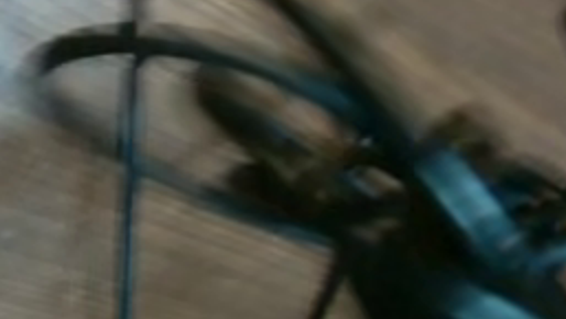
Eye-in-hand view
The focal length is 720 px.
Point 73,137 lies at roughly 22.5 centimetres from the camera.
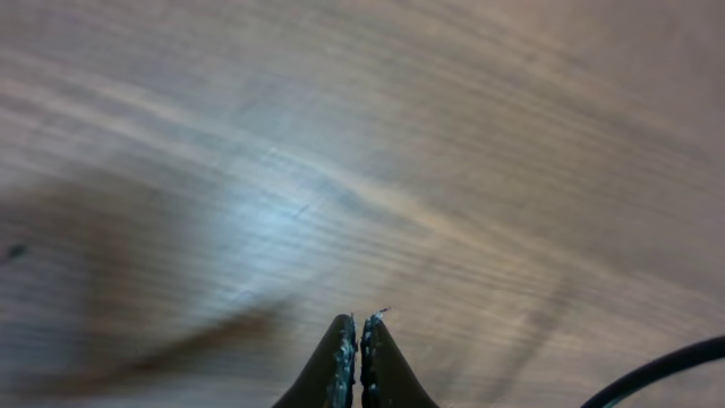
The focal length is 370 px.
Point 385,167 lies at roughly 15.7 centimetres from the camera.
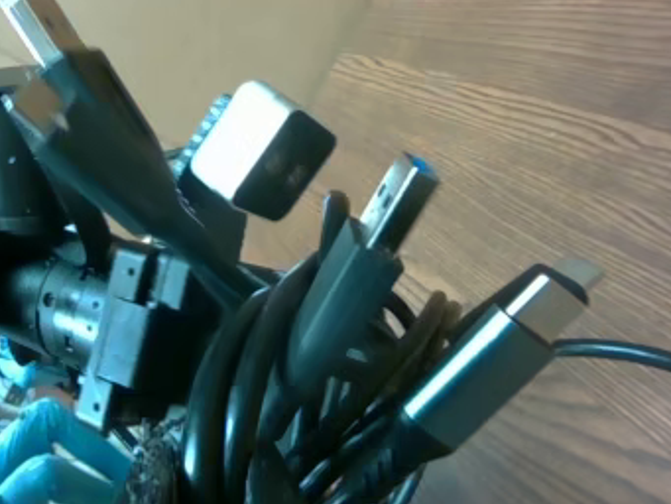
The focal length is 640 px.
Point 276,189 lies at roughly 23.8 centimetres from the camera.
